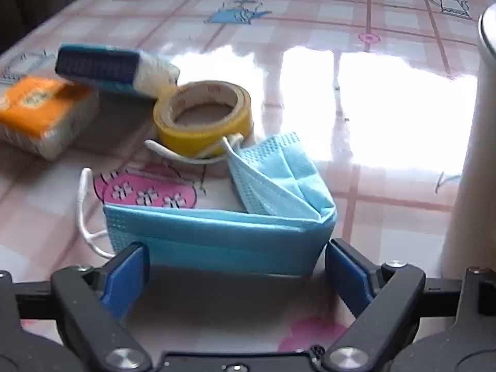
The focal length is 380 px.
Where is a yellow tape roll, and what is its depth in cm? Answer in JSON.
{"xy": [182, 138], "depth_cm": 20.3}
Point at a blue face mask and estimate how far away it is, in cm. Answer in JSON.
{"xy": [281, 234], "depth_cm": 12.2}
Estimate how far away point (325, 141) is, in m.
0.211
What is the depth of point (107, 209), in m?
0.128
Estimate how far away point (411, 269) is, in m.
0.088
